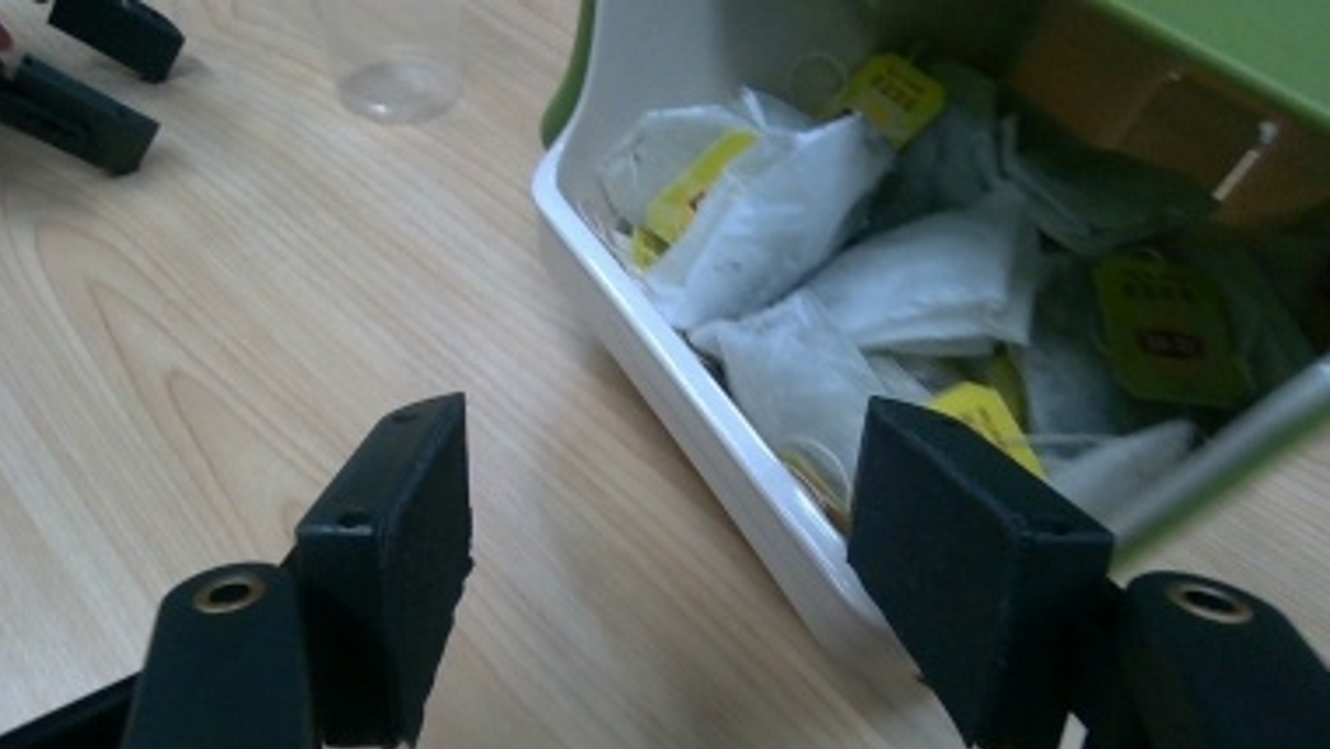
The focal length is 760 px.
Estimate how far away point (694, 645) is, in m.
0.17
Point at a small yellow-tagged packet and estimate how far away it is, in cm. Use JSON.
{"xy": [1167, 323], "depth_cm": 15.3}
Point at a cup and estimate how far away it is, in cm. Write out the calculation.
Position in the image: (393, 40)
Edge pixels: (334, 61), (460, 61)
Size in the image = 460 − 334 = 126 px
True size ≈ 4.5 cm
Depth = focal length × true size / size in the image = 760 × 4.5 / 126 = 27.1 cm
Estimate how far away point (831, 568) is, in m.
0.10
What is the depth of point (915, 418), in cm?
9.3
